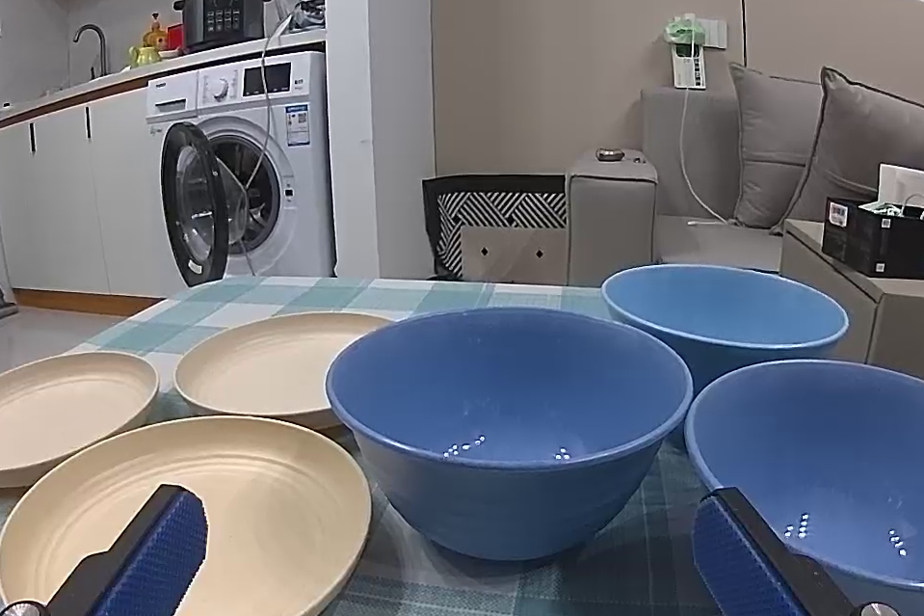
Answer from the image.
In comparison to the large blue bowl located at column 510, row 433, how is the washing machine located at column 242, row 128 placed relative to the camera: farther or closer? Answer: farther
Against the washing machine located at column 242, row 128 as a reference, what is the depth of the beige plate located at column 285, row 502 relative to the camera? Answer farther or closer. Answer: closer
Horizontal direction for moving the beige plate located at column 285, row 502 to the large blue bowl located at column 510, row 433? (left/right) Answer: right
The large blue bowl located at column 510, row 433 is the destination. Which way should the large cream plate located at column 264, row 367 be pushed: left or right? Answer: right
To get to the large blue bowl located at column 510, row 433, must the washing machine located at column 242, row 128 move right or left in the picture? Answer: right
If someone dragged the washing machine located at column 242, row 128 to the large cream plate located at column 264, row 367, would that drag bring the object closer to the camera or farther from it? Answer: closer
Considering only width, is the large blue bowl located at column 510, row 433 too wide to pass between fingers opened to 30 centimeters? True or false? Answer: false
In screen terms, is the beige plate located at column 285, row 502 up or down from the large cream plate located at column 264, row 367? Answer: down
